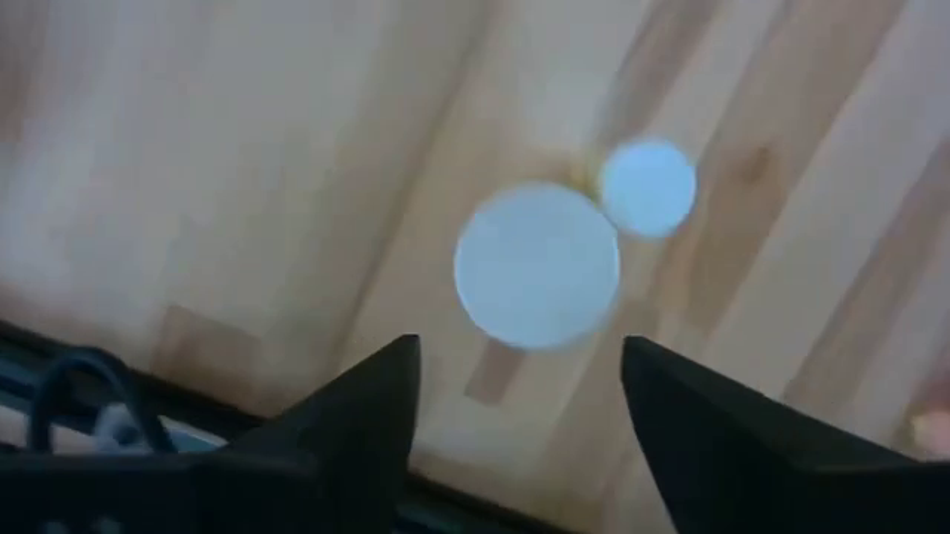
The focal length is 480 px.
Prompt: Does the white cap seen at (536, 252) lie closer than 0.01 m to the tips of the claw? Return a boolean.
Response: False

